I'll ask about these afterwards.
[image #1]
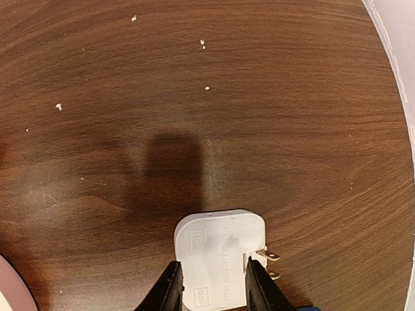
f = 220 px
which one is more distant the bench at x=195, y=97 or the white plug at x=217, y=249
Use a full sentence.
Of the bench at x=195, y=97 and the white plug at x=217, y=249, the one sitting further away is the bench.

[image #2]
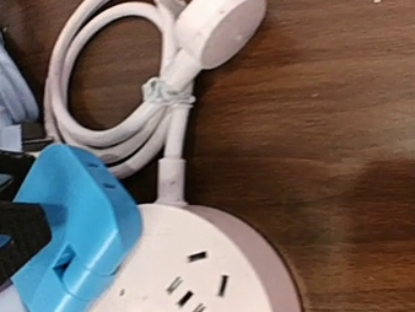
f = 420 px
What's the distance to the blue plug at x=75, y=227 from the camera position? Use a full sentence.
The z-distance from the camera to the blue plug at x=75, y=227 is 14.7 centimetres.

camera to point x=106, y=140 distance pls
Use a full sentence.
From where the picture was taken, point x=106, y=140 is about 18.6 centimetres away.

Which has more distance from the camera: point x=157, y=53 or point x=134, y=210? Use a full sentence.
Between point x=134, y=210 and point x=157, y=53, the one lying at greater depth is point x=157, y=53.

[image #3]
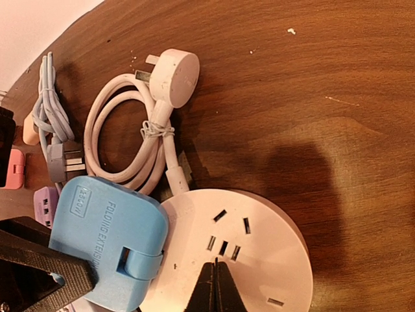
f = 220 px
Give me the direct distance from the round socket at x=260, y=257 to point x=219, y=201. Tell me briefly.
Straight-line distance, the round socket at x=260, y=257 to point x=219, y=201: 3.1 centimetres.

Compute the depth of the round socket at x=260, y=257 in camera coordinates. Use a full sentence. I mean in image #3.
Relative to the camera, the round socket at x=260, y=257 sits at a depth of 8.5 centimetres.

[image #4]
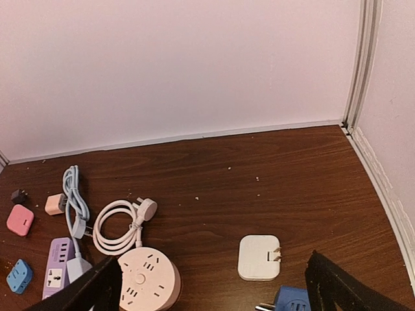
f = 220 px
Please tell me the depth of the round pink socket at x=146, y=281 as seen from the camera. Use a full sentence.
Measured from the camera, the round pink socket at x=146, y=281 is 25.4 centimetres away.

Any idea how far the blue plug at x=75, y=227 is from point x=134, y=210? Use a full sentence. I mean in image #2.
The distance from the blue plug at x=75, y=227 to point x=134, y=210 is 2.3 centimetres.

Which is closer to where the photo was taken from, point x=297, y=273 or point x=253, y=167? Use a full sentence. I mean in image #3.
Between point x=297, y=273 and point x=253, y=167, the lens is nearest to point x=297, y=273.

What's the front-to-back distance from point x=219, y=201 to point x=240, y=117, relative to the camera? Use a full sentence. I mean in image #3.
With point x=219, y=201 set to zero depth, point x=240, y=117 sits at 3.6 centimetres.

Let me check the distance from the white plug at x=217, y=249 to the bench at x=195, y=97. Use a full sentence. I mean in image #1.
Going straight from the white plug at x=217, y=249 to the bench at x=195, y=97 covers 9.7 centimetres.

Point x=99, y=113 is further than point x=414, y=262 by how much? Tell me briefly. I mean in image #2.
The range offset of point x=99, y=113 beyond point x=414, y=262 is 8.2 centimetres.

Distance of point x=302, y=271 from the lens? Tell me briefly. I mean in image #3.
The z-distance from the camera to point x=302, y=271 is 7.7 centimetres.

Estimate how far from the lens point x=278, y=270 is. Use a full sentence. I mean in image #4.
The estimated depth of point x=278, y=270 from the camera is 25.3 centimetres.

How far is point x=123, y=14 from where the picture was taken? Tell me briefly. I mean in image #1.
Point x=123, y=14 has a depth from the camera of 14.0 centimetres.

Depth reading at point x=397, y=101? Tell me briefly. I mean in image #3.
Point x=397, y=101 has a depth from the camera of 9.4 centimetres.

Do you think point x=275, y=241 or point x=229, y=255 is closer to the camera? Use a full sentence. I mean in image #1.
Comparing point x=275, y=241 with point x=229, y=255, the nearer to the camera is point x=229, y=255.

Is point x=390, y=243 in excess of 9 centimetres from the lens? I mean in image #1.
Yes.

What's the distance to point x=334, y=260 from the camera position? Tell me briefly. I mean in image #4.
The distance from the camera to point x=334, y=260 is 25.5 centimetres.

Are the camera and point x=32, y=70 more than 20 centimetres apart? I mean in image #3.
Yes.

